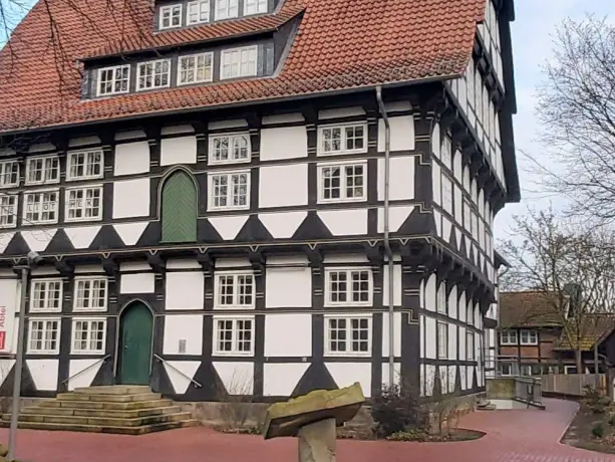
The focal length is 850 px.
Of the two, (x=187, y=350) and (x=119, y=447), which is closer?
(x=119, y=447)

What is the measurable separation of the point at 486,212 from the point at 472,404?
751 centimetres

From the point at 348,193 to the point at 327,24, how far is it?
5.07 m

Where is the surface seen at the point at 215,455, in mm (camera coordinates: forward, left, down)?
(15683, 1707, 4112)

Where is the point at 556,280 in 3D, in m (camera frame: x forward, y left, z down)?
(44.42, -12.84, 2.54)

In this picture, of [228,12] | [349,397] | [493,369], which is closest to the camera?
[349,397]

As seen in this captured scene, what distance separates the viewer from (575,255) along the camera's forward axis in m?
32.8

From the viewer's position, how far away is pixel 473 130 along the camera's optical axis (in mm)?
24648

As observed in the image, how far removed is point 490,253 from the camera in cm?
3126

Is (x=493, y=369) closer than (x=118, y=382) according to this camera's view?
No

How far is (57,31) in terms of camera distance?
6032 millimetres

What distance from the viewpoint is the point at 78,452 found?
15903 mm

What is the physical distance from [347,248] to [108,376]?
7.50m

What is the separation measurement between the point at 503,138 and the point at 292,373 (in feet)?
53.9

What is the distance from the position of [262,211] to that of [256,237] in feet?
2.28

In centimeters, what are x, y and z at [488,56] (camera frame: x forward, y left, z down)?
(2695, -569, -552)

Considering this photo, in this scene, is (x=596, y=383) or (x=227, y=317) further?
(x=596, y=383)

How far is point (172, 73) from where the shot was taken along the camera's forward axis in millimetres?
23916

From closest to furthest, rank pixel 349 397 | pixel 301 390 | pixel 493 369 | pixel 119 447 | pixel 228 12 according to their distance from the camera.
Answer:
1. pixel 349 397
2. pixel 119 447
3. pixel 301 390
4. pixel 228 12
5. pixel 493 369

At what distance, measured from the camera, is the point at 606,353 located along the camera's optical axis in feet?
134

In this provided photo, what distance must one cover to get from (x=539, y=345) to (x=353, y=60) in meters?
42.1

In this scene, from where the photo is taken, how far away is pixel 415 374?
2000cm

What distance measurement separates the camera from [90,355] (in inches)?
916
